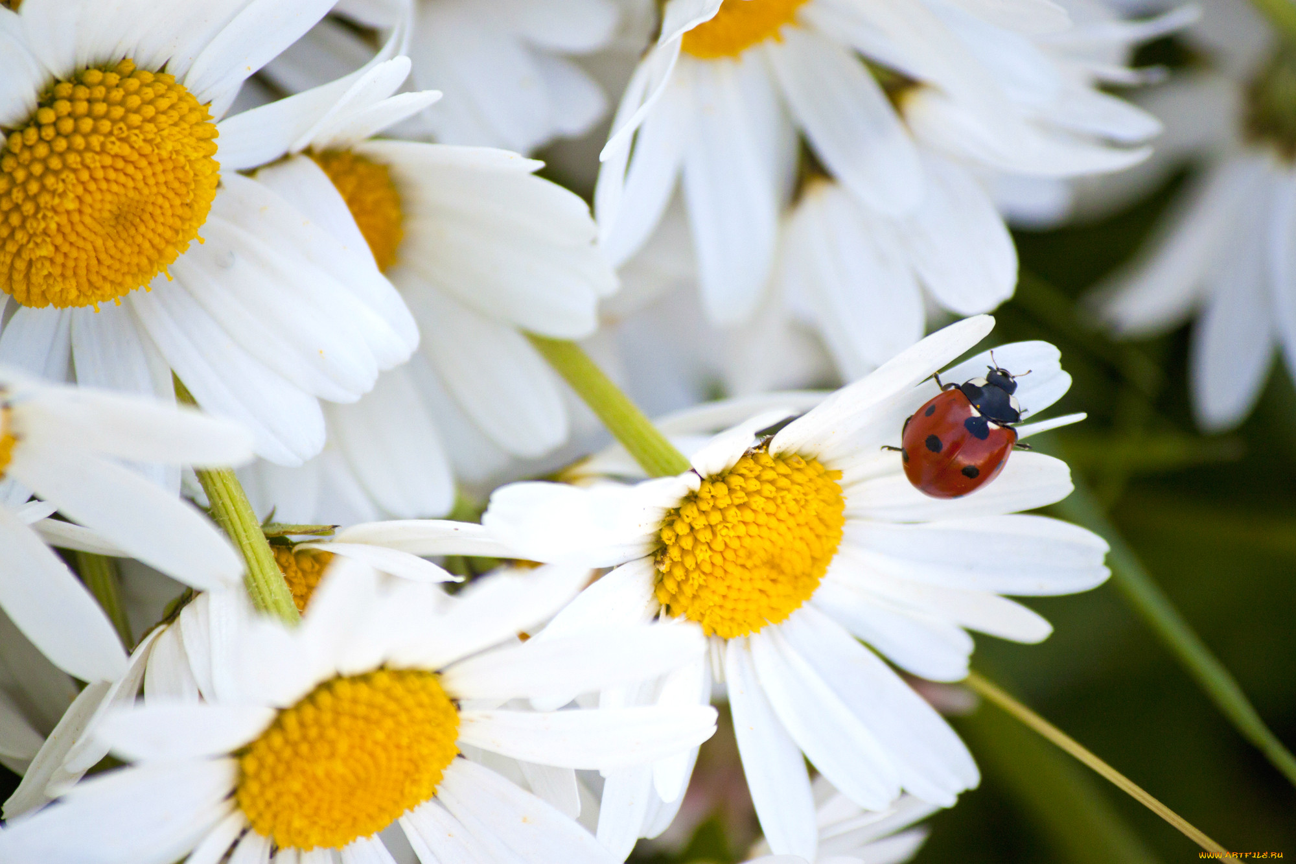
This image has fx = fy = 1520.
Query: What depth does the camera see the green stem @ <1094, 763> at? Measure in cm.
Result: about 8.6 cm
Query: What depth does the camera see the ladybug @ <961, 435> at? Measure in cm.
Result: about 8.4 cm
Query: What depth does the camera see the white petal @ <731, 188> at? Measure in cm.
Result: about 10.6 cm
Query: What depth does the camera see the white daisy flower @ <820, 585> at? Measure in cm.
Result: about 9.5 cm
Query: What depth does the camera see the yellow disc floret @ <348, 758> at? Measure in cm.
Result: about 7.7 cm
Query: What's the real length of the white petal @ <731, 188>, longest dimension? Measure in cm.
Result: about 1.8 cm
